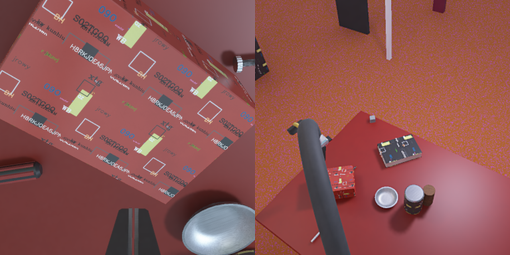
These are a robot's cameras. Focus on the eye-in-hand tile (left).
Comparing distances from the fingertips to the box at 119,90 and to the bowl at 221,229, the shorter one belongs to the box.
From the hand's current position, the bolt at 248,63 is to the right.
